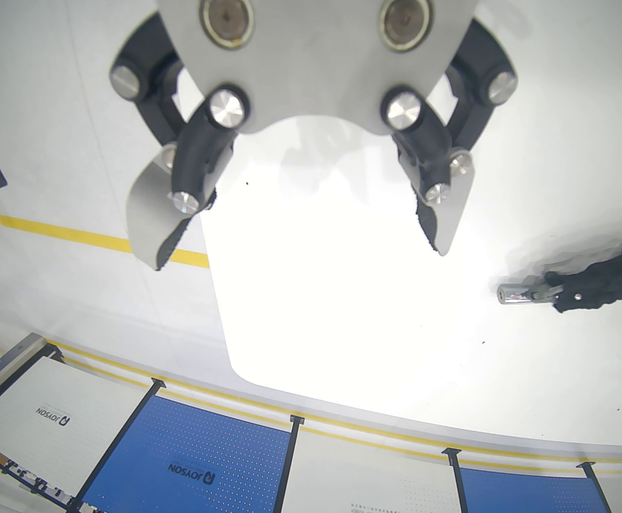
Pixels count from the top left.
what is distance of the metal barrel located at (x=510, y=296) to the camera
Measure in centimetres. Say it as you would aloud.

Twenty-two centimetres.

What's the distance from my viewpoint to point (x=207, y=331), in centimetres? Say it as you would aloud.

One hundred sixty-three centimetres.

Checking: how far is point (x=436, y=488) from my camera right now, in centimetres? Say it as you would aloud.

One hundred eighty-four centimetres.

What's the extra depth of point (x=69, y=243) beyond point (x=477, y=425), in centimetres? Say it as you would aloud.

One hundred one centimetres.

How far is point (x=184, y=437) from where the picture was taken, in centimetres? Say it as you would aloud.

One hundred ninety-eight centimetres.

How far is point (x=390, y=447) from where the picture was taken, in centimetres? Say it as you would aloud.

Two hundred thirteen centimetres.

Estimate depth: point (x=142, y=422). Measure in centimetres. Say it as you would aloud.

Two hundred two centimetres.

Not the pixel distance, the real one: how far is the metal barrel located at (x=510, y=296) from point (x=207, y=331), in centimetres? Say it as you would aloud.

One hundred seventy-four centimetres.

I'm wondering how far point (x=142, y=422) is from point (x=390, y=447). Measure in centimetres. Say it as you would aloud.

Two hundred thirty-two centimetres.

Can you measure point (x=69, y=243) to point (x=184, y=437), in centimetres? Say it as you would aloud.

One hundred eighty-two centimetres.

